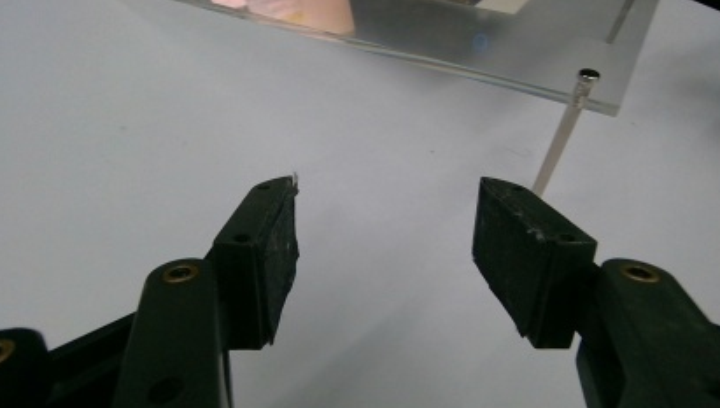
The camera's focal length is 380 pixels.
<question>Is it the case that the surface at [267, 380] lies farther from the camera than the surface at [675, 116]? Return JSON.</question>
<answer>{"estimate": false}</answer>
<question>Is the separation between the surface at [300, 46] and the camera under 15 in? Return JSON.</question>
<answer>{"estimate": true}</answer>
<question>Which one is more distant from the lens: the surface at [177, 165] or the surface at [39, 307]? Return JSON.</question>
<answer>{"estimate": "surface at [177, 165]"}</answer>
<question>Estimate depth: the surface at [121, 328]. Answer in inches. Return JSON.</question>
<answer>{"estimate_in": 2.7}</answer>
